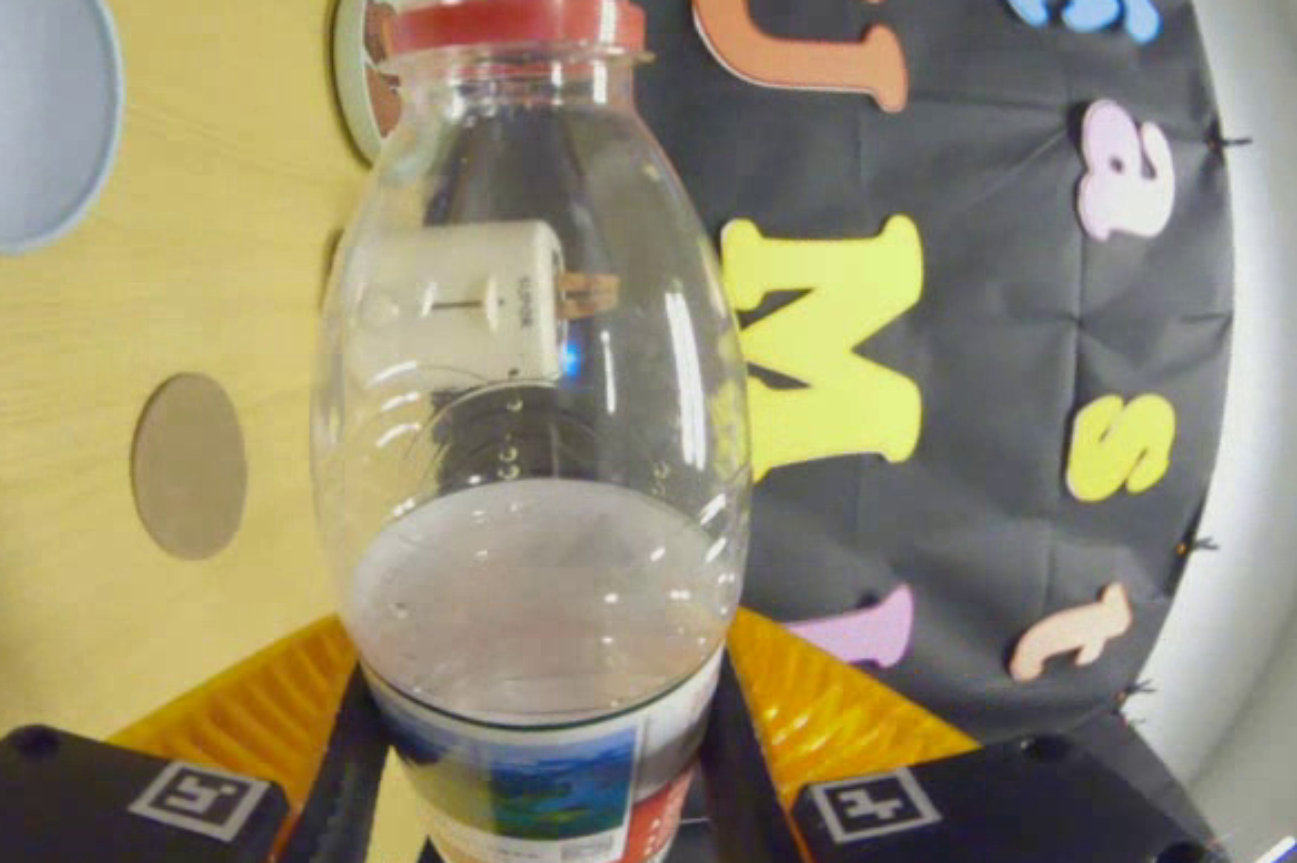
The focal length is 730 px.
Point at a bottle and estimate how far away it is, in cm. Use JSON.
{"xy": [528, 374], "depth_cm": 8.2}
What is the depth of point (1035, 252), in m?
0.88
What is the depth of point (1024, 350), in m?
0.89
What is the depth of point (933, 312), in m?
0.88
